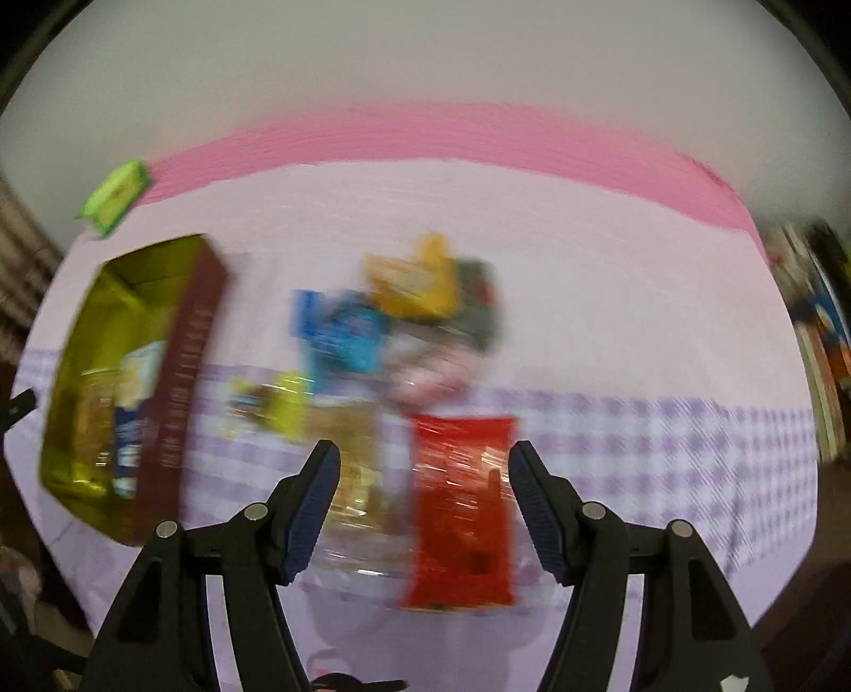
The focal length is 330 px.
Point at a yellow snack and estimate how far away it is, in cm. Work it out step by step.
Position in the image: (420, 289)
Endpoints: (373, 298), (455, 270)
Size in the image = sqrt((455 - 373)^2 + (298 - 270)^2) = 87 px
True size: about 5.6 cm
Depth = focal length * true size / size in the image = 330 * 5.6 / 87 = 21.2 cm
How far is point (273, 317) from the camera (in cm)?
22.8
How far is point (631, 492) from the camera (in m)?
0.173
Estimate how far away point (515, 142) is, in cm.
32.4
